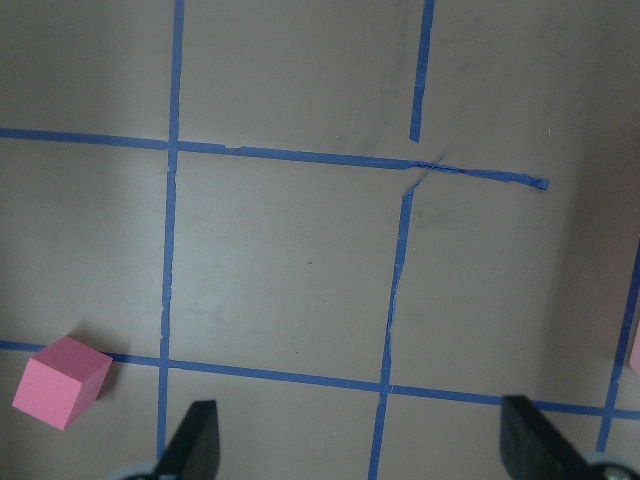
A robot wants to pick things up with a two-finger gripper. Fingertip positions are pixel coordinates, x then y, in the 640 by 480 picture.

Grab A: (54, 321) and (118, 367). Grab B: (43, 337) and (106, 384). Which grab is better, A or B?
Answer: B

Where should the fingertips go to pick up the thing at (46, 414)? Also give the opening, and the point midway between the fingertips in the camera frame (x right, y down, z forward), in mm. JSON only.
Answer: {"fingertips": [[53, 340], [85, 418]], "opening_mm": 90, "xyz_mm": [-266, 146, 489]}

